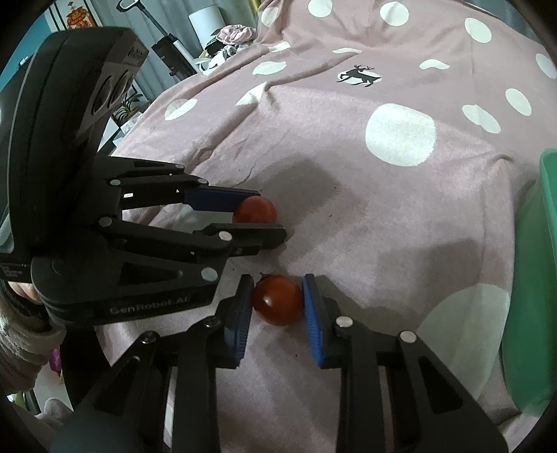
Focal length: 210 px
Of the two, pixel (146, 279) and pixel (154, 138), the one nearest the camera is pixel (146, 279).
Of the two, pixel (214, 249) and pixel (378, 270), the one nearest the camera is pixel (214, 249).
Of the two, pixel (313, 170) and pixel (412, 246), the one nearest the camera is pixel (412, 246).
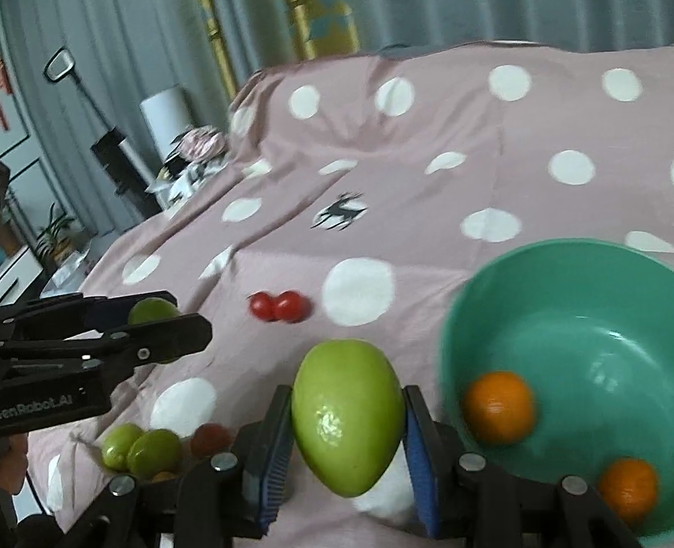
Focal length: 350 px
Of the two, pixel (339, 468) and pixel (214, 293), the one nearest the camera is pixel (339, 468).
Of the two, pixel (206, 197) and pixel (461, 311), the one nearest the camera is pixel (461, 311).
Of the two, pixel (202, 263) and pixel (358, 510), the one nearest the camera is pixel (358, 510).
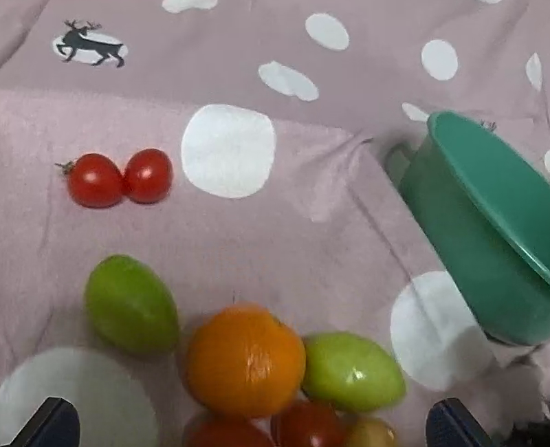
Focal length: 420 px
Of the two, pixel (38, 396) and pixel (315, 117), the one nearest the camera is pixel (38, 396).
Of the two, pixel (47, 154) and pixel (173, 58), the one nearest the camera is pixel (47, 154).
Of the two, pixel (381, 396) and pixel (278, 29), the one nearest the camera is pixel (381, 396).
